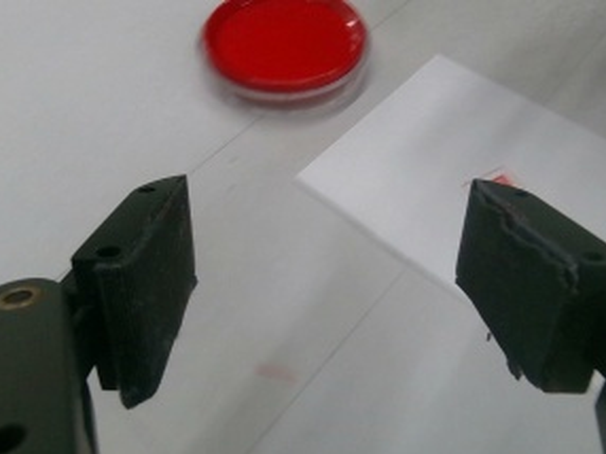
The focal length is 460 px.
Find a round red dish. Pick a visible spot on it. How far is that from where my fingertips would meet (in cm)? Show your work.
Where the fingertips would meet: pixel (317, 234), depth ≈ 10.8 cm
Round red dish: pixel (284, 45), depth ≈ 21.1 cm
Forward = object depth - fingertip depth = 21.1 - 10.8 = 10.3 cm
Right of the fingertips ≈ -1.0 cm
Down from the fingertips ≈ -9.1 cm
Straight-line distance = sqrt(forward^2 + right^2 + down^2) = sqrt(10.3^2 + (-1.0)^2 + (-9.1)^2) = 13.8 cm
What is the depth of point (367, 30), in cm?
21.4
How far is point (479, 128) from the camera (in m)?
0.20
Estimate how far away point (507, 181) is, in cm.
18.6
